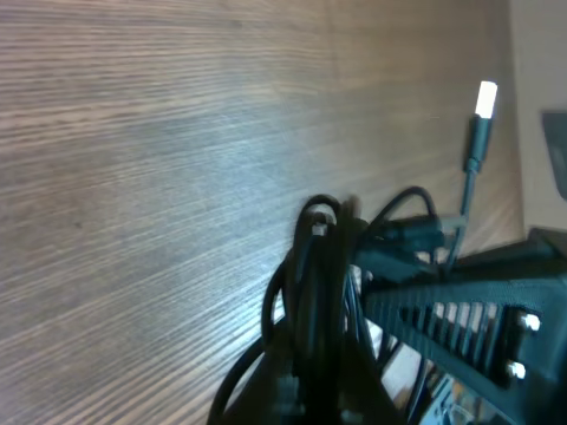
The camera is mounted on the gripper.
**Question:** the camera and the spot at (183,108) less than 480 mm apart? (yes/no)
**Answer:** Yes

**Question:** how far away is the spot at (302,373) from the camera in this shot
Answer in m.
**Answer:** 0.081 m

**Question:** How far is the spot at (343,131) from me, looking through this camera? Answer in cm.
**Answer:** 33.0 cm

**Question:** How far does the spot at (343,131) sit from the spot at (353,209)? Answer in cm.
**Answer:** 7.0 cm

